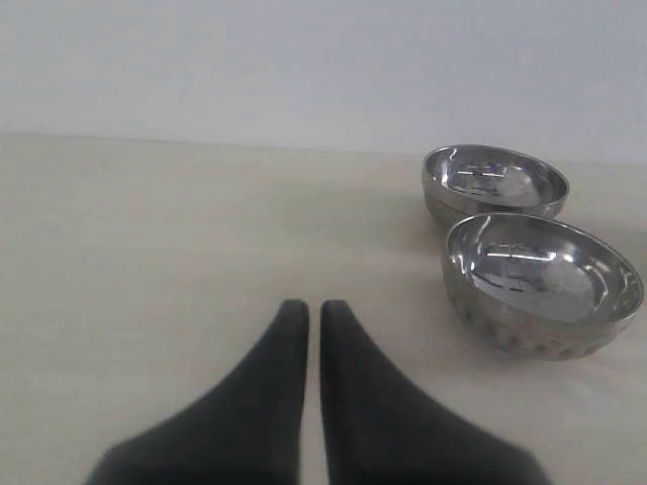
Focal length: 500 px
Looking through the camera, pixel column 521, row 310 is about 31.0 cm away.
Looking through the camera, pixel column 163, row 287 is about 43.3 cm away.
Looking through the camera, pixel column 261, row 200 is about 57.2 cm away.
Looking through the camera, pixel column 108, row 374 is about 35.2 cm away.
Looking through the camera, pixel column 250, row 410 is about 6.8 cm away.
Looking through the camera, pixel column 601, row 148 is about 69.2 cm away.
